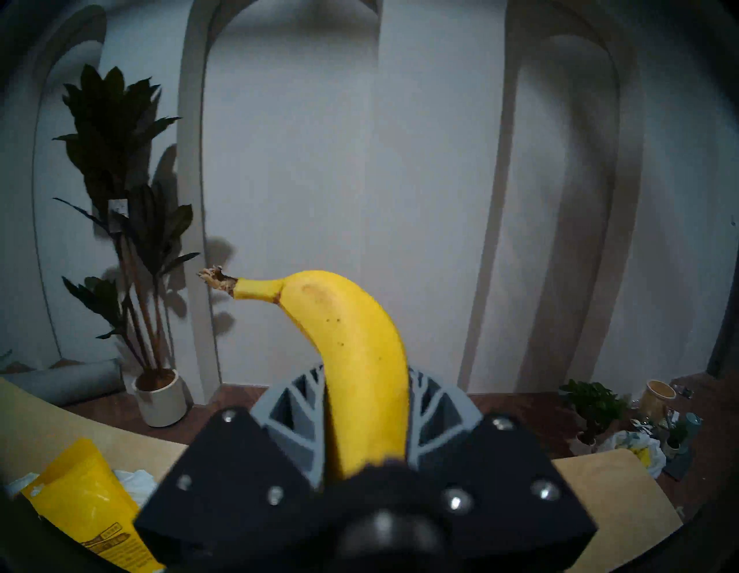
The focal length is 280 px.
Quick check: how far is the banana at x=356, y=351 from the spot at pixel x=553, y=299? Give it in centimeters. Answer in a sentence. The distance from the banana at x=356, y=351 to the spot at pixel x=553, y=299 is 173.5 centimetres.
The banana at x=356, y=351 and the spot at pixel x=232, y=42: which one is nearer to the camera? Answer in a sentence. Out of the banana at x=356, y=351 and the spot at pixel x=232, y=42, closest to the camera is the banana at x=356, y=351.
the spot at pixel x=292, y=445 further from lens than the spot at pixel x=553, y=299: No
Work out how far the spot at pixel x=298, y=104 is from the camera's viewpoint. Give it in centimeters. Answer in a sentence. Judging by eye, the spot at pixel x=298, y=104 is 116.8 centimetres from the camera.
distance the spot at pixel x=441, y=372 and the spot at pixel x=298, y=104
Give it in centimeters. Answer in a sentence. Between the spot at pixel x=441, y=372 and the spot at pixel x=298, y=104, the distance is 141.8 centimetres.
